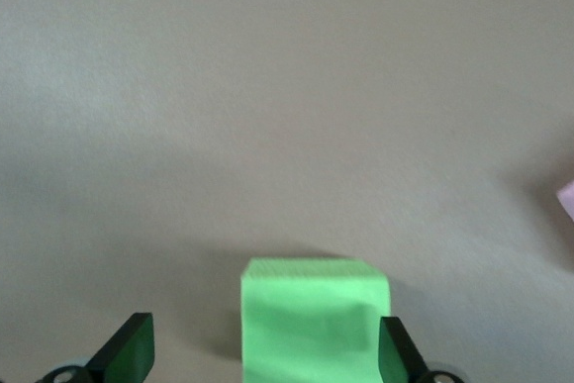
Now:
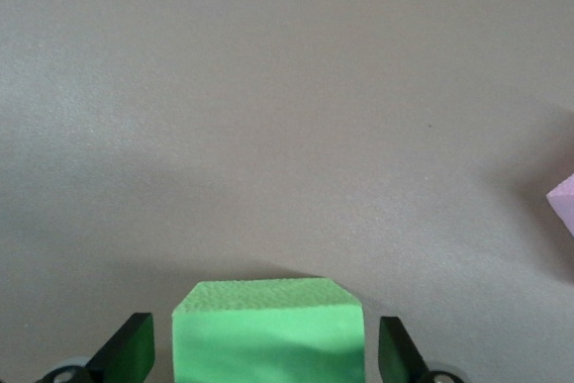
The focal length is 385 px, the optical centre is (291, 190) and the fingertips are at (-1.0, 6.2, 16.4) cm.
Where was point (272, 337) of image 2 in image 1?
[318, 301]
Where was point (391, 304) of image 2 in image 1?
[413, 285]
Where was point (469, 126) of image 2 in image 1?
[488, 131]
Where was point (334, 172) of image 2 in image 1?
[366, 169]
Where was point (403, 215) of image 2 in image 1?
[426, 208]
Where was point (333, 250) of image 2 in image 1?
[364, 237]
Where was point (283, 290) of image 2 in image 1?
[324, 267]
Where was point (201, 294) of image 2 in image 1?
[258, 267]
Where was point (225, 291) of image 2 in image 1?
[277, 266]
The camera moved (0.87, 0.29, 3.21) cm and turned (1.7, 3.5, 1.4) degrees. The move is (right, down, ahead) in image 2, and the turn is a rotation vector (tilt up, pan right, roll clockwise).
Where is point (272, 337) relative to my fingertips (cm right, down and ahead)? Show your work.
Same point in image 1: (318, 301)
Lens distortion: small
Without the rotation = (318, 301) rotated by (-1.7, -3.5, -1.4) degrees = (297, 313)
Shift in x = 297 - 272 = 25 px
Pixels from centre = 297 - 291 = 6 px
Depth = (focal length · move right - pixels from centre · move ahead) / shift = (385 · 0.87 - 6 · 3.21) / 25 = (334.95 - 19.26) / 25 = 315.69 / 25 = 12.6 cm
Right of the camera = (x - centre x) · depth / focal length = (272 - 291) · 12.6 / 385 = -0.6 cm
Down from the camera = (y - centre y) · depth / focal length = (337 - 190) · 12.6 / 385 = 4.8 cm
From the fingertips = (right, down, depth) - fingertips = (-0.6, 4.8, 12.6) - (-1.0, 6.2, 16.4) = (0.4, -1.4, -3.8) cm
Would closing now pinch that exact spot? maybe
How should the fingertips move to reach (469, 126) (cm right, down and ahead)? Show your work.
Same point in image 1: (488, 131)
Lens distortion: small
Without the rotation = (488, 131) rotated by (-1.7, -3.5, -1.4) degrees = (457, 140)
Shift in y = 140 - 126 = 14 px
Pixels from centre = 140 - 190 = -50 px
Depth = (focal length · move down - pixels from centre · move ahead) / shift = (385 · 0.29 - (-50) · 3.21) / 14 = (111.65 - (-160.5)) / 14 = 272.15 / 14 = 19.4 cm
Right of the camera ≈ 9.1 cm
Down from the camera ≈ -3.3 cm
From the fingertips = (right, down, depth) - fingertips = (9.1, -3.3, 19.4) - (-1.0, 6.2, 16.4) = (10.1, -9.5, 3.0) cm
Would closing now pinch that exact spot? no
